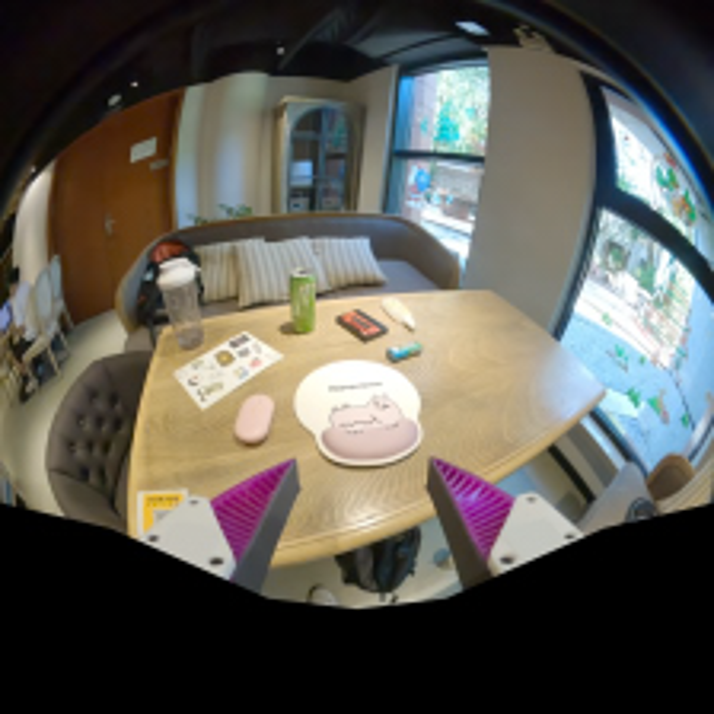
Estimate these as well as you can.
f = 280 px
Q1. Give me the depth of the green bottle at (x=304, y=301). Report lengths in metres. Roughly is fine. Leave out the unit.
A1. 0.62

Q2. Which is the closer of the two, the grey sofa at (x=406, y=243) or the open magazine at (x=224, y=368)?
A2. open magazine

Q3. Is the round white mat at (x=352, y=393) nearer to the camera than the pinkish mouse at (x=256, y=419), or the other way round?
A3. pinkish mouse

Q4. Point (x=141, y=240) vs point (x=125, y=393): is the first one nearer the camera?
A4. Nope

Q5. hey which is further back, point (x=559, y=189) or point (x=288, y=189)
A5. point (x=288, y=189)

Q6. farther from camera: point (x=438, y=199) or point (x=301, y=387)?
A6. point (x=438, y=199)

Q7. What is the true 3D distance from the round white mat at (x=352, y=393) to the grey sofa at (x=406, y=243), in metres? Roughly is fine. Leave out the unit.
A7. 1.50

